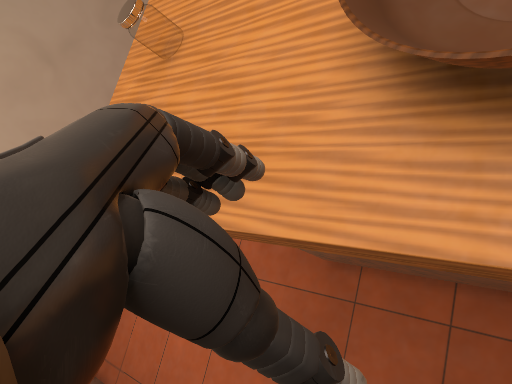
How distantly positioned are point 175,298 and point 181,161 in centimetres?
6.5

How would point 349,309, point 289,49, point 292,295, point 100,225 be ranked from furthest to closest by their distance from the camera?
point 292,295
point 349,309
point 289,49
point 100,225

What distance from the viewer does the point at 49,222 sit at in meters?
0.060

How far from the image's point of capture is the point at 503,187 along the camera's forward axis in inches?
12.57

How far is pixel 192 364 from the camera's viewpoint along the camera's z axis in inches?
67.21

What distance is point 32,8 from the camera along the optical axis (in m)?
2.762

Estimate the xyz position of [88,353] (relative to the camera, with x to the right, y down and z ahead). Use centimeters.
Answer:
(-2.6, 2.5, 6.1)

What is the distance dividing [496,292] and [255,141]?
917mm

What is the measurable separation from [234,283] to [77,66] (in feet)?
10.984

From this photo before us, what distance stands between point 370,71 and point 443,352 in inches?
38.17

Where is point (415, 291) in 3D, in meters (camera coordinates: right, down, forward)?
(0.489, 0.305, 1.217)

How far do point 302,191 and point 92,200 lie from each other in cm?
39.3

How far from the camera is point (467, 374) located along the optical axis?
105.8cm

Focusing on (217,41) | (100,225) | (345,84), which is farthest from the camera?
(217,41)

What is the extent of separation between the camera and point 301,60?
0.532 m

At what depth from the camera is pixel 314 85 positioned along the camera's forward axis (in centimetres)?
50.0

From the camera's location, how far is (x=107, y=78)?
3168mm

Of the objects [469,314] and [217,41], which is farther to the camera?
[469,314]

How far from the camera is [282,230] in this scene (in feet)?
1.484

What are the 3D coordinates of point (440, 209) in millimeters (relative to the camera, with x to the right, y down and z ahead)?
(161, 15, 346)

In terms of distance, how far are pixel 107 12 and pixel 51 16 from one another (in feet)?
1.473

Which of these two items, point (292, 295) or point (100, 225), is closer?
point (100, 225)

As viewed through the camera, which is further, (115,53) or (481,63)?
(115,53)
